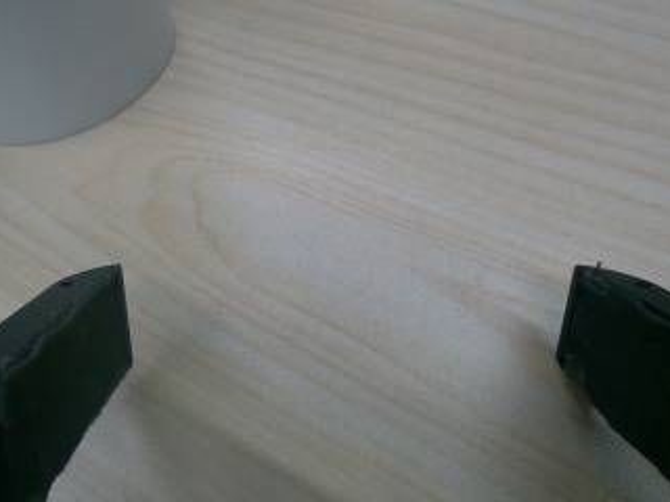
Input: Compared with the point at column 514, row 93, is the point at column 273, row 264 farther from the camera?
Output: no
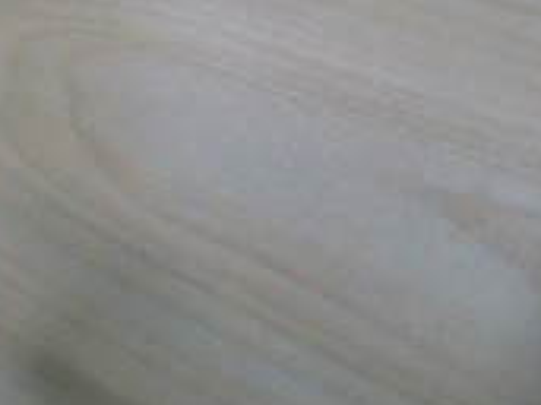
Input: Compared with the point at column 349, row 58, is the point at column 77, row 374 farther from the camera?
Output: no
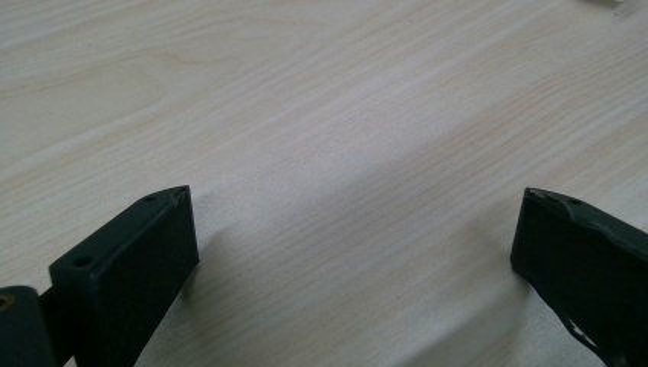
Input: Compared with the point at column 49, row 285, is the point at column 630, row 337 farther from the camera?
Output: no
